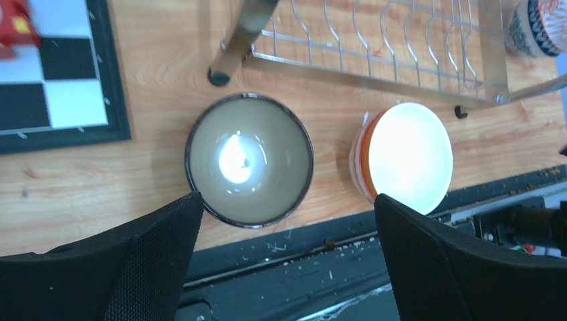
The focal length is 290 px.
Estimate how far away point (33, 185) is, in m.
0.222
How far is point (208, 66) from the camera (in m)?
0.289
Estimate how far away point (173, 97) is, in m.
0.273
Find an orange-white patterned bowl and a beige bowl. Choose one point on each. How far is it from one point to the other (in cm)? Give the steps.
Orange-white patterned bowl: pixel (400, 156), depth ≈ 35.7 cm
Beige bowl: pixel (249, 150), depth ≈ 29.0 cm
Offset in the image plane ≈ 17.9 cm
Depth offset = 35.7 - 29.0 = 6.7 cm
Distance = √(offset in the image plane² + depth offset²) = √(17.9² + 6.7²) = 19.1 cm
